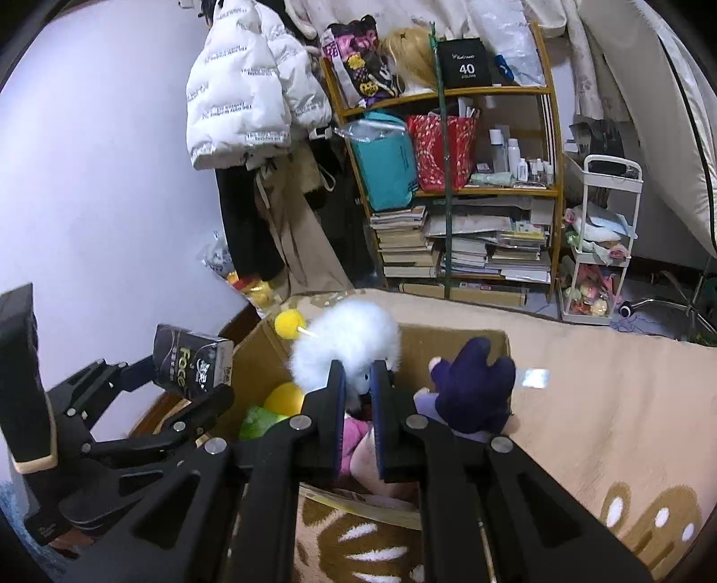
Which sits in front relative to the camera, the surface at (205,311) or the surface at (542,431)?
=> The surface at (542,431).
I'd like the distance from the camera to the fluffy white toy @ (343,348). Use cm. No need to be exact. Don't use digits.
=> Twelve centimetres.
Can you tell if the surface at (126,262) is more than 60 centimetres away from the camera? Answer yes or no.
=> Yes.
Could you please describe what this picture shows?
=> A black gripper reaches over a cardboard box of soft toys on a beige patterned cover, with hanging clothes, a filled shelf and a small white cart in the background.
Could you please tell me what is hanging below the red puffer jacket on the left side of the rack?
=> The puffer jacket is actually white, not red, and dark and tan clothing hangs below it.
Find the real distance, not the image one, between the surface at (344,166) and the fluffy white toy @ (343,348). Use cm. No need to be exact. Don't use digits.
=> One hundred five centimetres.
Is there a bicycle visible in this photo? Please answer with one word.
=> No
